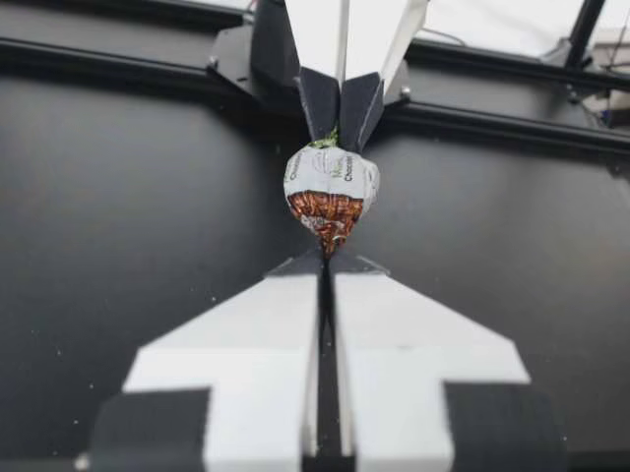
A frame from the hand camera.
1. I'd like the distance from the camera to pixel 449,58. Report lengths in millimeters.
~734 millimeters.
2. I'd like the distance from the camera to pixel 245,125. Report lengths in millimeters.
~556 millimeters.
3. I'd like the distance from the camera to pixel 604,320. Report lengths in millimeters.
~428 millimeters.
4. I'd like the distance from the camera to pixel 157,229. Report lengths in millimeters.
~433 millimeters.
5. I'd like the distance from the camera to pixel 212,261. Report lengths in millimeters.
~417 millimeters.
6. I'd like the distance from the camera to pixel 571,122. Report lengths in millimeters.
~659 millimeters.
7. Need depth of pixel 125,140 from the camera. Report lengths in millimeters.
~511 millimeters.
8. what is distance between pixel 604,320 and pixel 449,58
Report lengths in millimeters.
~407 millimeters.
